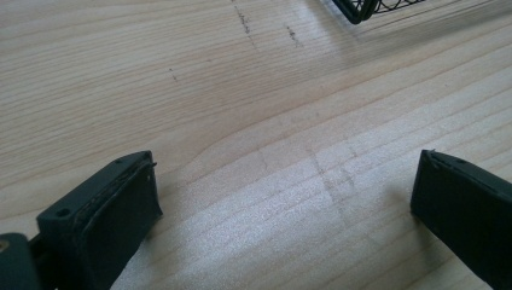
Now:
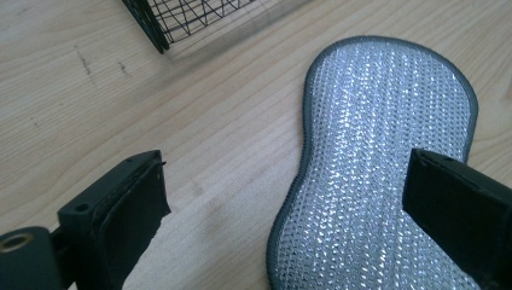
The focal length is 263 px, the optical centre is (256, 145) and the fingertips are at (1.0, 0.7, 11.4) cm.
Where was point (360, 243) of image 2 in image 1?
out of view
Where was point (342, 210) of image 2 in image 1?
out of view
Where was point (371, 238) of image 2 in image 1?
out of view
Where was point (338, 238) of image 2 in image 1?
out of view
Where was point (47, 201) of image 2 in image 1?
[181, 183]
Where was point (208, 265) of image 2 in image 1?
out of view
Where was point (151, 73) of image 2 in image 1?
[329, 47]
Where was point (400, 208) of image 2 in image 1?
out of view
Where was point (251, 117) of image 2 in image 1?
[483, 132]
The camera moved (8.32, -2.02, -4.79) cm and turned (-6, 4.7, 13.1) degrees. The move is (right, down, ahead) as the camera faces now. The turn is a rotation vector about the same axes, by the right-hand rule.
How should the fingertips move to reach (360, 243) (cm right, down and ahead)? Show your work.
Match in image 1: out of view, so can't triangulate
Estimated depth ≈ 11.9 cm
Right of the camera = (x - centre x) * depth / focal length = (360 - 256) * 11.9 / 263 = 4.7 cm
Down from the camera = (y - centre y) * depth / focal length = (243 - 145) * 11.9 / 263 = 4.4 cm
From the fingertips = (right, down, depth) - fingertips = (4.7, 4.4, 11.9) - (1.0, 0.7, 11.4) = (3.7, 3.7, 0.5) cm
Would the fingertips close on that exact spot? no
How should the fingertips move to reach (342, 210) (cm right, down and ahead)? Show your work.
Match in image 1: out of view, so can't triangulate
Estimated depth ≈ 12.6 cm
Right of the camera = (x - centre x) * depth / focal length = (342 - 256) * 12.6 / 263 = 4.1 cm
Down from the camera = (y - centre y) * depth / focal length = (210 - 145) * 12.6 / 263 = 3.1 cm
From the fingertips = (right, down, depth) - fingertips = (4.1, 3.1, 12.6) - (1.0, 0.7, 11.4) = (3.1, 2.4, 1.2) cm
Would the fingertips close on that exact spot? no
